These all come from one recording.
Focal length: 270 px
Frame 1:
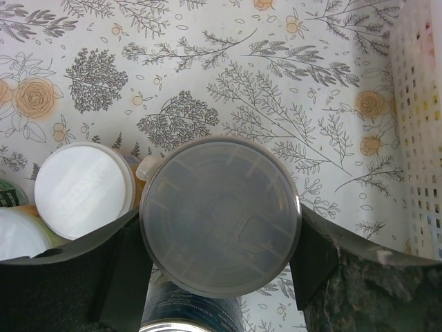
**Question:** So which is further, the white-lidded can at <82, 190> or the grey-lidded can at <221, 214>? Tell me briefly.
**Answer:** The white-lidded can, I'd say.

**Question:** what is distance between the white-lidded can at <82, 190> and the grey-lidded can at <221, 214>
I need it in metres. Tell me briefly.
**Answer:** approx 0.113 m

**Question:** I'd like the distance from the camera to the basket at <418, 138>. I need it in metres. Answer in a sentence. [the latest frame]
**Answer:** The depth is 0.209 m.

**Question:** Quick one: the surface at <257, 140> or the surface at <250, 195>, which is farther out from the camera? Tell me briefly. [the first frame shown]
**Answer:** Looks like the surface at <257, 140>.

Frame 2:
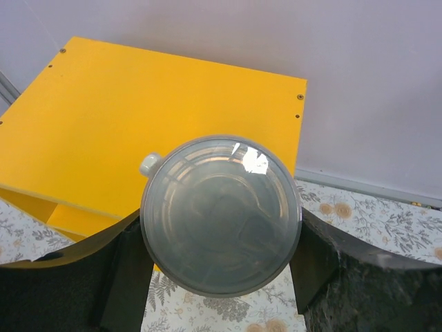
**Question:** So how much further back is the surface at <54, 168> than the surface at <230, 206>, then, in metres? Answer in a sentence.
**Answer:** My estimate is 0.170 m.

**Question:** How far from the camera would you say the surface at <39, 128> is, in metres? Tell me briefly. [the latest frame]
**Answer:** Somewhere near 0.306 m.

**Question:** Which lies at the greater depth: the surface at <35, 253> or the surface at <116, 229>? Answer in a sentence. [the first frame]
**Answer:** That would be the surface at <35, 253>.

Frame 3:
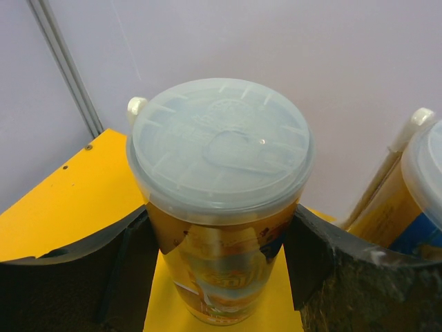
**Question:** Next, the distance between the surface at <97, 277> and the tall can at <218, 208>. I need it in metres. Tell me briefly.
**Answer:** About 0.037 m.

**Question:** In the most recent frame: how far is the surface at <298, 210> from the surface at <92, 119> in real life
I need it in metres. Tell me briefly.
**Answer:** approx 0.820 m

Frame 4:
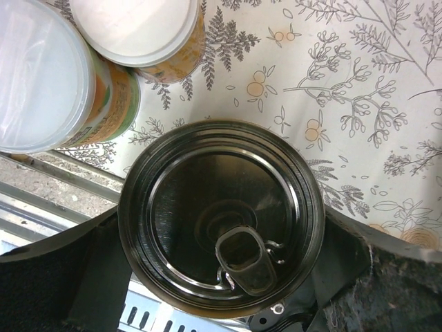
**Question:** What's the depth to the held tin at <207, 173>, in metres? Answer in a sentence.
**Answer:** The camera is 0.110 m from the held tin at <207, 173>.

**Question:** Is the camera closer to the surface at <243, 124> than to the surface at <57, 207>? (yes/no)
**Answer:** yes

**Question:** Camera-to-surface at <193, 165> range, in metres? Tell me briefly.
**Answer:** Looks like 0.109 m.

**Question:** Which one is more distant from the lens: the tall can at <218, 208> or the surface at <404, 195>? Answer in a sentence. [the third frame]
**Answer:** The surface at <404, 195> is deeper.

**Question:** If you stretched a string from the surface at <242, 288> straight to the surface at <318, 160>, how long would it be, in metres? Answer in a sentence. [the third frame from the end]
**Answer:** It's about 0.588 m.

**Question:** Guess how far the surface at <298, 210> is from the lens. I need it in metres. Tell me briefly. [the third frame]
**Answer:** Close to 0.119 m.

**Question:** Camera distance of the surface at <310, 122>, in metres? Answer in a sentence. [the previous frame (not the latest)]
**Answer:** I'd say 0.474 m.

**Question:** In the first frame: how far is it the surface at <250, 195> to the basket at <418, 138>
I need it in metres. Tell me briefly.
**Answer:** Approximately 0.175 m.

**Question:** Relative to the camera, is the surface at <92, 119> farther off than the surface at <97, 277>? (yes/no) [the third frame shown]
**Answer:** yes

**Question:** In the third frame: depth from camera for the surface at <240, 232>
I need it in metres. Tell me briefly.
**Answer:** About 0.082 m from the camera.

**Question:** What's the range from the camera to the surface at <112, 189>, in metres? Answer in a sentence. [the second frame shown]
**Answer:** The depth is 0.271 m.

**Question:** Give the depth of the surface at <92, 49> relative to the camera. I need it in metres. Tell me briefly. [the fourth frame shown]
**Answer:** Looks like 0.140 m.

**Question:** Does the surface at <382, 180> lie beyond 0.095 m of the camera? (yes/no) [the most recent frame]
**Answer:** yes

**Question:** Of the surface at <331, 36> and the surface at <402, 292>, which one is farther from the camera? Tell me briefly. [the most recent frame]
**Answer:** Probably the surface at <331, 36>.

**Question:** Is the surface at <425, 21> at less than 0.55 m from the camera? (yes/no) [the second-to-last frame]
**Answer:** yes

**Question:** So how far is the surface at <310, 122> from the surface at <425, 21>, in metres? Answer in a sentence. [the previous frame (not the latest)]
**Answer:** That's roughly 0.202 m.

